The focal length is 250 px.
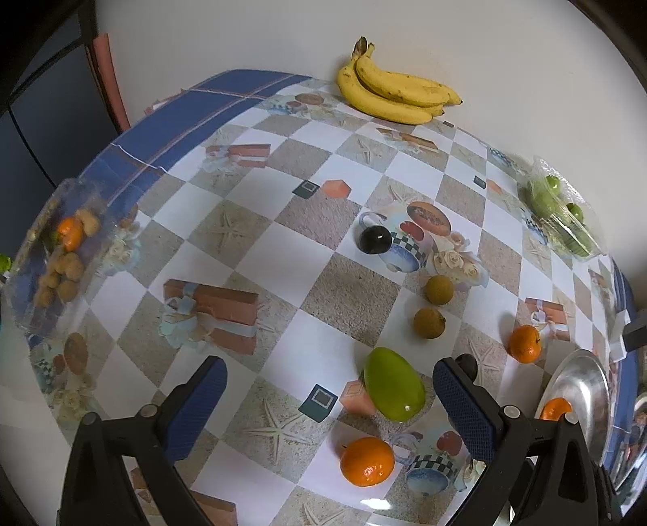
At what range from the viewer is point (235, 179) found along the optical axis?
0.812ft

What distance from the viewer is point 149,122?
312mm

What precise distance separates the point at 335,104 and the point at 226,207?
0.270 meters

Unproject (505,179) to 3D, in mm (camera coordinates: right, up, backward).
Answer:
(291, 173, -304)

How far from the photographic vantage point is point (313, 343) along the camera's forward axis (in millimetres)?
186

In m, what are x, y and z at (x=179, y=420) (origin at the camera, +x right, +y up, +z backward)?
(-0.049, -0.045, -0.062)

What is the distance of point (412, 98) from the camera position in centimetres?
28.6

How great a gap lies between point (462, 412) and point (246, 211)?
23.7cm

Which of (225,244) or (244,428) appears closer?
(244,428)

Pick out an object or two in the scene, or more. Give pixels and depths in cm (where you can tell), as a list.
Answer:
- steel bowl (586, 389)
- dark plum (375, 240): 20.2 cm
- green mango (394, 384): 14.7 cm
- orange (367, 461): 12.6 cm
- worktop (283, 259): 21.2 cm

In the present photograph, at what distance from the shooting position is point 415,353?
0.188m

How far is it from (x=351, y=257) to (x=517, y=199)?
0.303 meters

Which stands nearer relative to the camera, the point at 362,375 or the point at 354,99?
the point at 362,375

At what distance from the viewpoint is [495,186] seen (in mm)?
288

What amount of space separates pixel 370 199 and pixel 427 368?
0.174 m

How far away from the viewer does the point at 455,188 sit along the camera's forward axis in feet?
0.885

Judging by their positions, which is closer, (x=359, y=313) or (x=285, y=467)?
(x=285, y=467)

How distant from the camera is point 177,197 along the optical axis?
0.769ft
